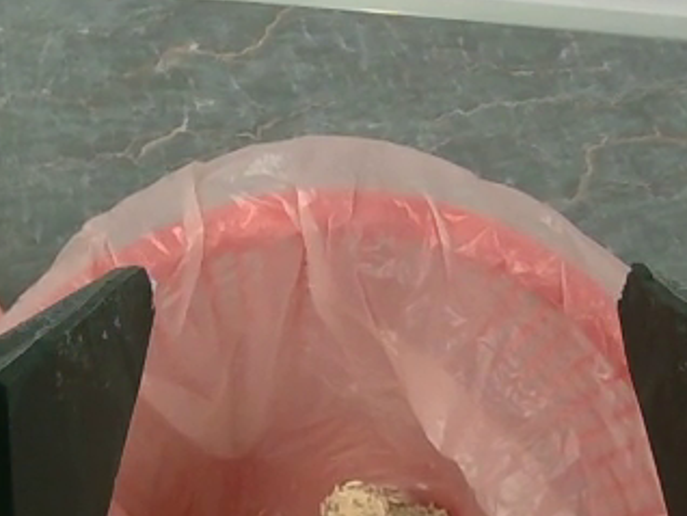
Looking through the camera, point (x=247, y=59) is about twenty-three inches away.
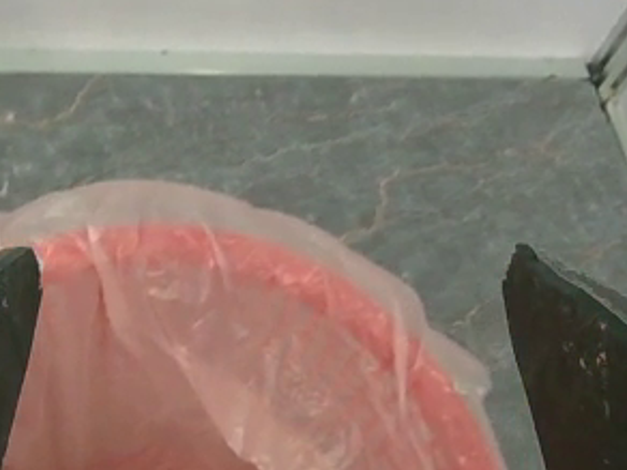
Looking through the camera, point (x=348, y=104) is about twenty-six inches away.
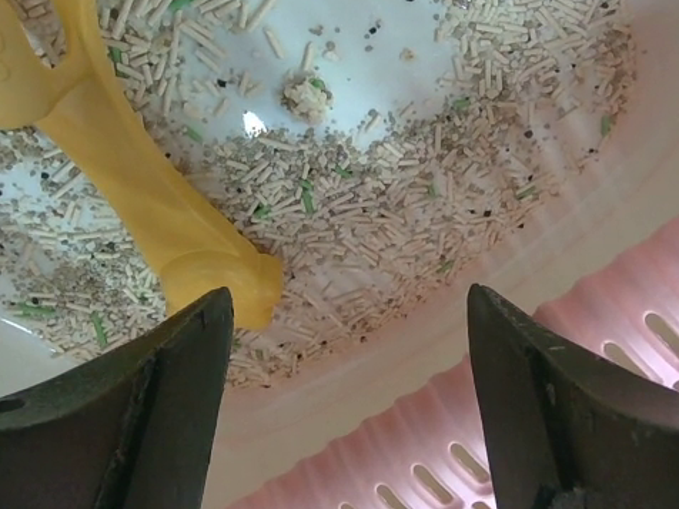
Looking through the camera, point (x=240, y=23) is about six inches away.
